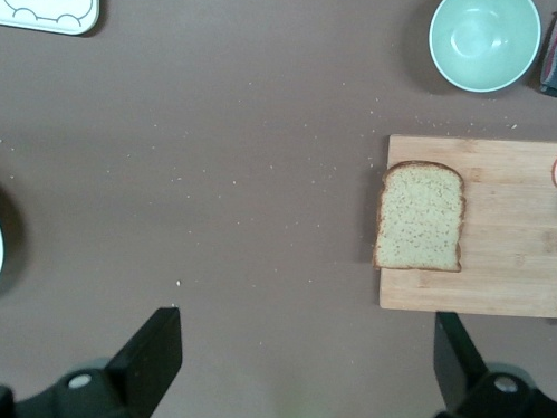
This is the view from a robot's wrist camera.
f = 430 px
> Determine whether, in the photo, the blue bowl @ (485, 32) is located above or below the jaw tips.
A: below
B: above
B
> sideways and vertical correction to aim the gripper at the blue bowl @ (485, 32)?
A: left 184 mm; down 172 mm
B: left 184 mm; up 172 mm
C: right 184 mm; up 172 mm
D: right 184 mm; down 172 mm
C
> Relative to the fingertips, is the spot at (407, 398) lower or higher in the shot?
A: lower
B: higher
A
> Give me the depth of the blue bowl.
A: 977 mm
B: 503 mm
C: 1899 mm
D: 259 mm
B
